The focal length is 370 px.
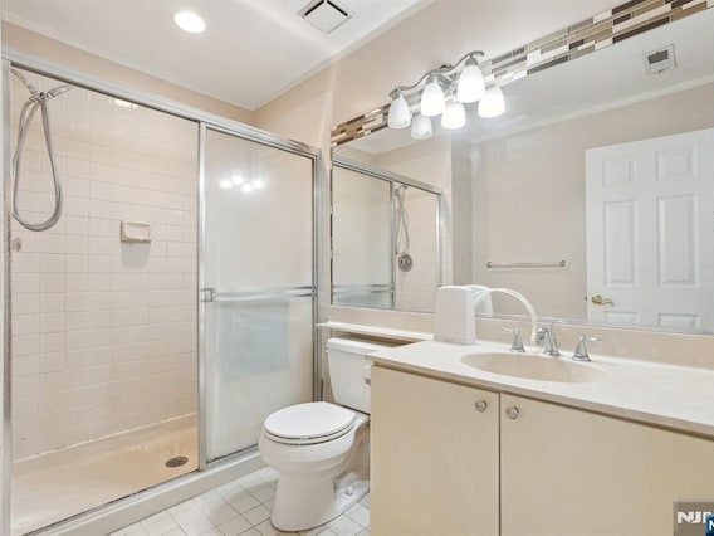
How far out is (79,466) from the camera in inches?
78.3

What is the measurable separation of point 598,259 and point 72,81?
83.5 inches

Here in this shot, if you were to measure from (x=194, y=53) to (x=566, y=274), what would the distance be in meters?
2.33

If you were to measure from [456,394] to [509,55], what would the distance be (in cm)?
137

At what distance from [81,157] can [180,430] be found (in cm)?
184

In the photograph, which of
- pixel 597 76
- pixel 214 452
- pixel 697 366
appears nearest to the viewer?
pixel 697 366

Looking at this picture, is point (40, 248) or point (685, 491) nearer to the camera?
point (685, 491)

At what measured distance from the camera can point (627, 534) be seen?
80 centimetres

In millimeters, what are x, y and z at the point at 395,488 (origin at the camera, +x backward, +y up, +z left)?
(-1197, -721, -124)

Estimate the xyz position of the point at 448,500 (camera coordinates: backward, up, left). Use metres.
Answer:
(-1.07, -0.68, -0.26)

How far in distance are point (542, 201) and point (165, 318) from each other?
240 cm

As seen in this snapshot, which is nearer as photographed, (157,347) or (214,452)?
(214,452)

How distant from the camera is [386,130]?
196cm

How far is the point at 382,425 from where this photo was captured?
1244 millimetres

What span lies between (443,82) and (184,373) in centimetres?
247

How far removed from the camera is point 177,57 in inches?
86.8

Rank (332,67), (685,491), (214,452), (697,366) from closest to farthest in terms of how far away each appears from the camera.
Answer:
(685,491)
(697,366)
(214,452)
(332,67)

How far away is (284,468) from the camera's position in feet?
4.79

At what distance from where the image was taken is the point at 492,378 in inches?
40.5

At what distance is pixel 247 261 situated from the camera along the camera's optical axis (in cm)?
203

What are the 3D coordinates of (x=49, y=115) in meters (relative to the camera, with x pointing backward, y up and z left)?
(-1.98, 0.84, 1.69)

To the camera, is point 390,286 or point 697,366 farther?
point 390,286

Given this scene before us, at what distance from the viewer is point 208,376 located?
6.12 ft
